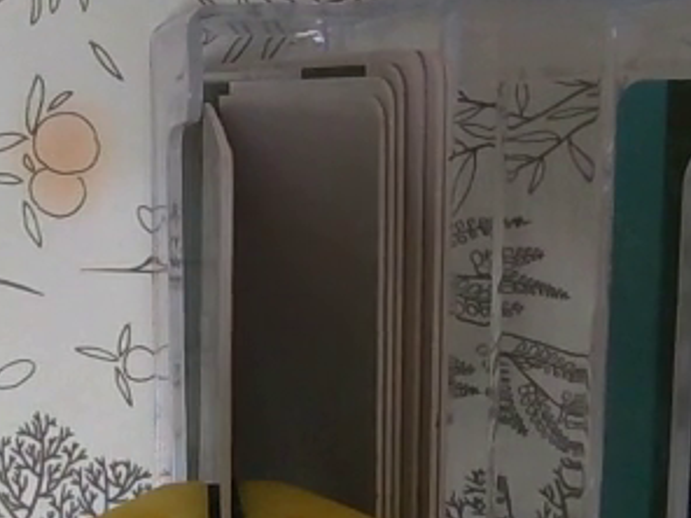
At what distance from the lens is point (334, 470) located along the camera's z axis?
0.102 metres

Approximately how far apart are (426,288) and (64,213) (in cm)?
6.5

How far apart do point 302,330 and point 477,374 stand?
2.40 inches

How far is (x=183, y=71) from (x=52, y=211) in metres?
0.030

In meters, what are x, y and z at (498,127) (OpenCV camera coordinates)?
(0.024, -0.021, 0.146)

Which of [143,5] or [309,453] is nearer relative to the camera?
[309,453]

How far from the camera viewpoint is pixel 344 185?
3.82 inches

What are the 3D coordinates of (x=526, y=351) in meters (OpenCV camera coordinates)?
(0.028, 0.015, 0.154)

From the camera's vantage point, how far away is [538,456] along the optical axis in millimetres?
158

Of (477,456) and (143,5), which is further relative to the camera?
(477,456)

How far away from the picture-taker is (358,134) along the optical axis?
9.6 centimetres

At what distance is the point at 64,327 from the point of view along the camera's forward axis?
14.0 cm

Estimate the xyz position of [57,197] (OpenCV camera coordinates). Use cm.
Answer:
(-4.5, -0.9, 13.7)

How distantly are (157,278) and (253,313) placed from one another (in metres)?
0.048

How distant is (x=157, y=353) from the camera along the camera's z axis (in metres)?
0.144

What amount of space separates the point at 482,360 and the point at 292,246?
0.064 metres

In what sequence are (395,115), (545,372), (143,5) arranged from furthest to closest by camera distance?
1. (545,372)
2. (143,5)
3. (395,115)

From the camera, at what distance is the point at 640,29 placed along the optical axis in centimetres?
14.8

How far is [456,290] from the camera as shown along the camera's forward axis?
0.150 m

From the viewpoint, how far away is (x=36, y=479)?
0.144 m

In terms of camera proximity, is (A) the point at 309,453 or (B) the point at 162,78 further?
(B) the point at 162,78

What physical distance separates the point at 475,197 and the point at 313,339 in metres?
0.057

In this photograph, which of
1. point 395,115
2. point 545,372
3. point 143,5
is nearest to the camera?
point 395,115
